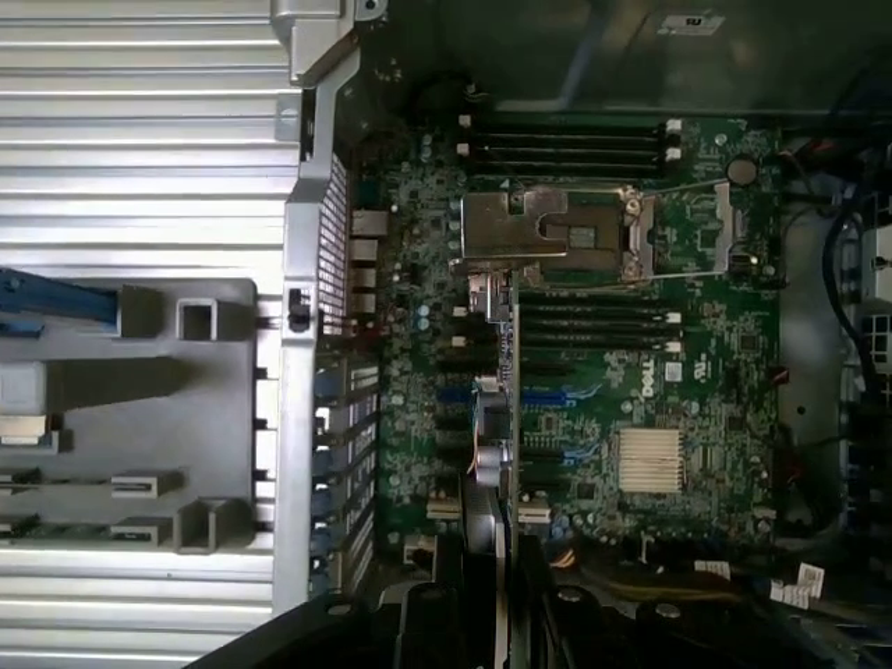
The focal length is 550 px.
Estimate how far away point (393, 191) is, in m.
0.40
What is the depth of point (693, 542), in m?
0.39
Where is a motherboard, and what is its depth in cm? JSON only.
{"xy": [651, 375], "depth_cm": 39.4}
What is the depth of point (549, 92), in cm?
37.8
